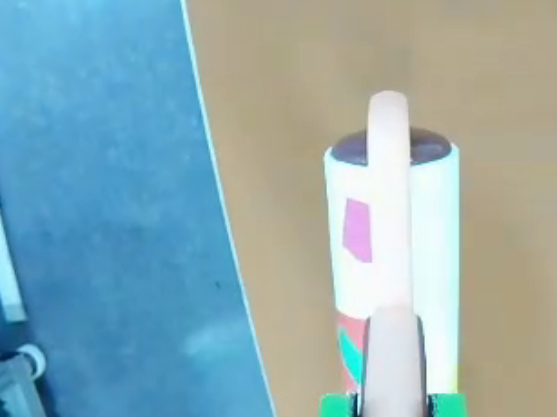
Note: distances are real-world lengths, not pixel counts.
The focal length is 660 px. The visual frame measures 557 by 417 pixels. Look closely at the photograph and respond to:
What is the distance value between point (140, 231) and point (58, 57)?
1.437ft

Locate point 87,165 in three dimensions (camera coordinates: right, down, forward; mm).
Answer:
(-431, -99, 1444)

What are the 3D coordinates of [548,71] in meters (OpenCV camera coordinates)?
(0.196, -0.104, 0.450)

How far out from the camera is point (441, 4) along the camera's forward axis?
0.46 m

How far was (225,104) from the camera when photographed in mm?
517

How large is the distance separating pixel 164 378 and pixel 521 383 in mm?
1127

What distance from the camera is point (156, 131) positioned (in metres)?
1.39

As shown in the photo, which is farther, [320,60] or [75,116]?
[75,116]

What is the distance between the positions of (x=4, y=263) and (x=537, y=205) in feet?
4.52

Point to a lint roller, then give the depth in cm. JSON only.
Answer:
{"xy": [390, 236], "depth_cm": 15.4}

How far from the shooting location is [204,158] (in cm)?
137.7

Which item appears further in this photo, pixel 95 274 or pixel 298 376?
pixel 95 274

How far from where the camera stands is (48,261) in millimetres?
1511

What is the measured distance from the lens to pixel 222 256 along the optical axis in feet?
4.60

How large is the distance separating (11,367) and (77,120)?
0.58 metres

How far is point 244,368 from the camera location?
1435 millimetres

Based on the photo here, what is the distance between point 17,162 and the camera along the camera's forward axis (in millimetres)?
1489

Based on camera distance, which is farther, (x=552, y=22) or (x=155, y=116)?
(x=155, y=116)
